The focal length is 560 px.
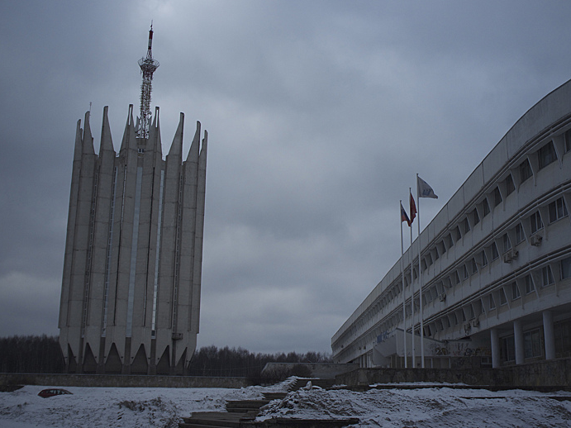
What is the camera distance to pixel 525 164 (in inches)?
1062

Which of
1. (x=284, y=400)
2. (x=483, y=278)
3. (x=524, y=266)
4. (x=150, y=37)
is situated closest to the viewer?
(x=284, y=400)

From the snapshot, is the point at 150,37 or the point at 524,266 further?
the point at 150,37

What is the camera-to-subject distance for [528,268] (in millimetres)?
26130

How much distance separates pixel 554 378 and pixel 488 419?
752 centimetres

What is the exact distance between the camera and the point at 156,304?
2223 inches

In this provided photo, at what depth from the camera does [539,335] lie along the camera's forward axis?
27.9 m

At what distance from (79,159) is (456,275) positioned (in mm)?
42026

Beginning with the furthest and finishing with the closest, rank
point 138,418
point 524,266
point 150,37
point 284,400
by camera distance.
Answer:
point 150,37 > point 524,266 > point 138,418 > point 284,400

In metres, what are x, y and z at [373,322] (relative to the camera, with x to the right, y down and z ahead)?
(10.45, 12.98, 66.77)

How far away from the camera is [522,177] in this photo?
2730 centimetres

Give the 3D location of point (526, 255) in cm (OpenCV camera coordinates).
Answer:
(1146, 198, 2646)

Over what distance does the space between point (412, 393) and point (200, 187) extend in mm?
50461

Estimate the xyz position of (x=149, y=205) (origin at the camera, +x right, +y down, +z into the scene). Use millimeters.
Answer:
(-14145, -899, 58393)

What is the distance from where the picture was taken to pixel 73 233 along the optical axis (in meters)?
58.9

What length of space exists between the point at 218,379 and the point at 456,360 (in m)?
18.5

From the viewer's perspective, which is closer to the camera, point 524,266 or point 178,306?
point 524,266

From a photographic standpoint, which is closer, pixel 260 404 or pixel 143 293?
pixel 260 404

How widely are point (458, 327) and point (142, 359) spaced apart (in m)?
31.8

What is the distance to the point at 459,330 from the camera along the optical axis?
37995 mm

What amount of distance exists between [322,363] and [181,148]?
27.6 metres

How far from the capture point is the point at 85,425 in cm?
1904

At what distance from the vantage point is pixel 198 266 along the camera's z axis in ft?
200
